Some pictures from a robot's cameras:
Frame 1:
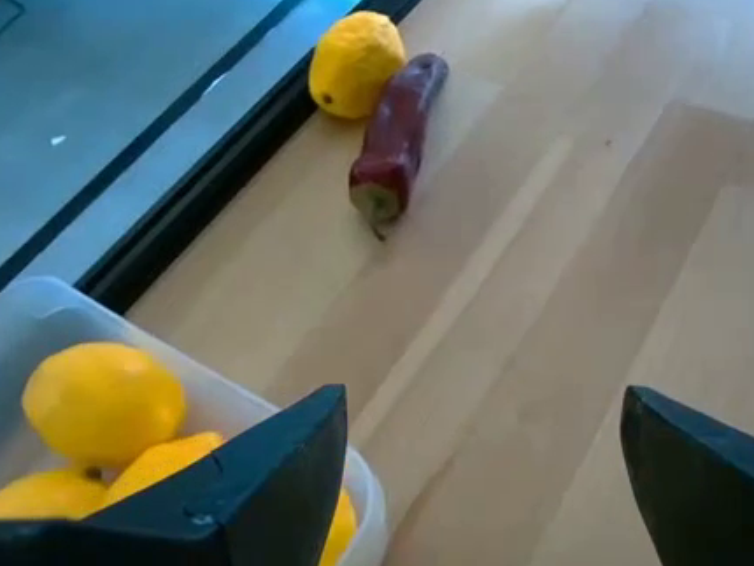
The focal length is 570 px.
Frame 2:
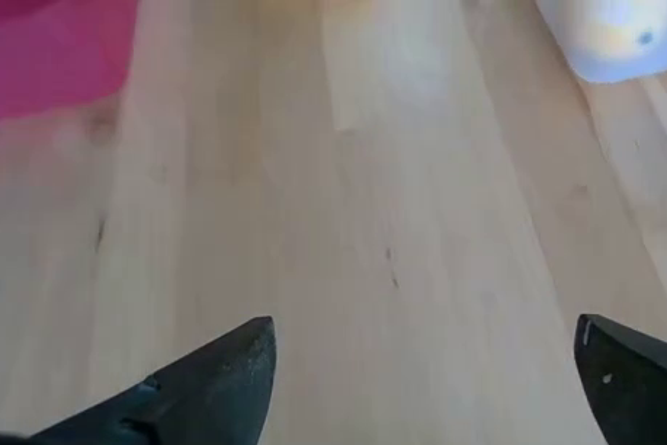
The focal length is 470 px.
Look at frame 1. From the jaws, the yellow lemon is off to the left as seen in the photo.
